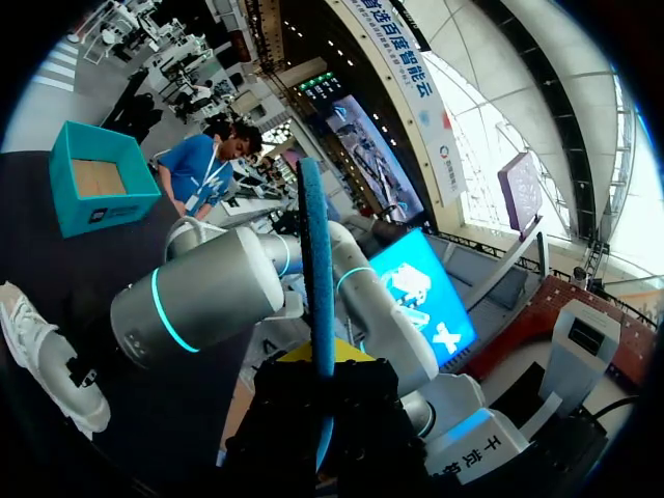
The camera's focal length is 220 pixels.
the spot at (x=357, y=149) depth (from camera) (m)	6.88
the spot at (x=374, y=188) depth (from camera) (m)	7.11
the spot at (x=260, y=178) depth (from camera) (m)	4.49
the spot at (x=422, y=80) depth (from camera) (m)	4.99
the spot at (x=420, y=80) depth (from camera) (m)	5.02
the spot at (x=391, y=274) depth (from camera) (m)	1.45
